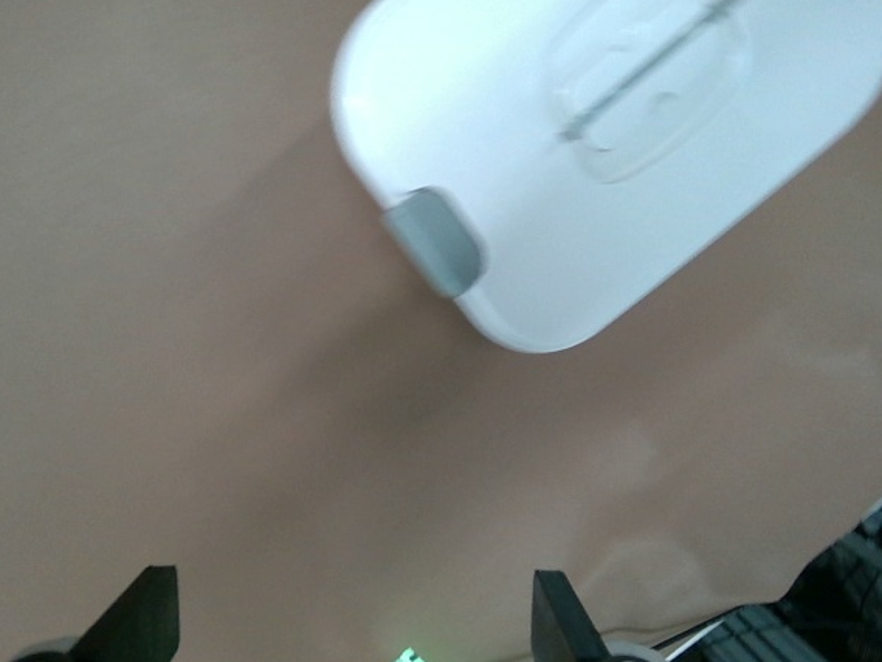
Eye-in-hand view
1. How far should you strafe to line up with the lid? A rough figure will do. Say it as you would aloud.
one hundred five millimetres right
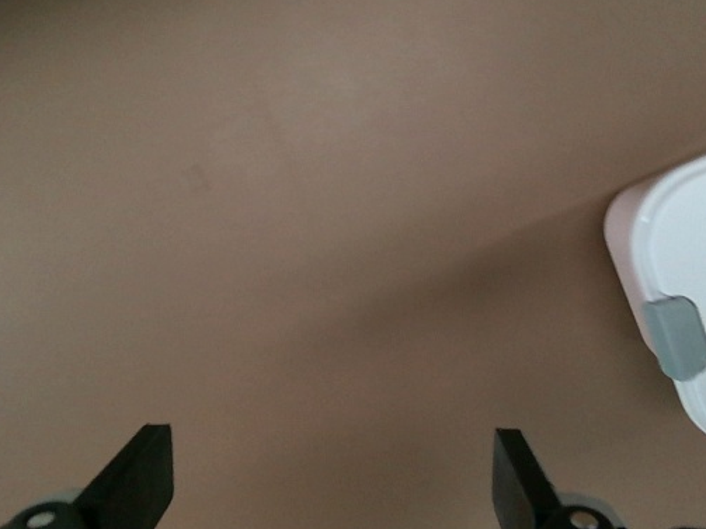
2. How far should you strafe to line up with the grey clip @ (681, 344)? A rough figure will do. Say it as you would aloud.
two hundred forty-nine millimetres right
